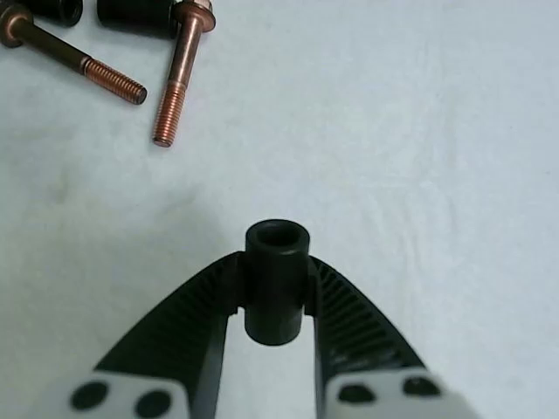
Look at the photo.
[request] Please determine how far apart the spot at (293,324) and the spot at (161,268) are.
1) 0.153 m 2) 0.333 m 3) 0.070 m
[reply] 3)
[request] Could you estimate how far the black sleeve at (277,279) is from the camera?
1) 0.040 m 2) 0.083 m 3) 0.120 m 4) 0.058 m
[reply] 3)
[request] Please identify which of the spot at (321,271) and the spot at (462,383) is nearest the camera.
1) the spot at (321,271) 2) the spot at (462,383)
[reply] 1)
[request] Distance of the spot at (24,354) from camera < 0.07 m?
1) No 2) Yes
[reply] 1)
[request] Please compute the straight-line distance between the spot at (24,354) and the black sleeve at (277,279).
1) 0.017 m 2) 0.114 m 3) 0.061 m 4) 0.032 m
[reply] 2)
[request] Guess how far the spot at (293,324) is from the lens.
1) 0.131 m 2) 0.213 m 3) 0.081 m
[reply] 1)
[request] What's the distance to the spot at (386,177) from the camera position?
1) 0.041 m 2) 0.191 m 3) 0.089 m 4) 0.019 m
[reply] 2)
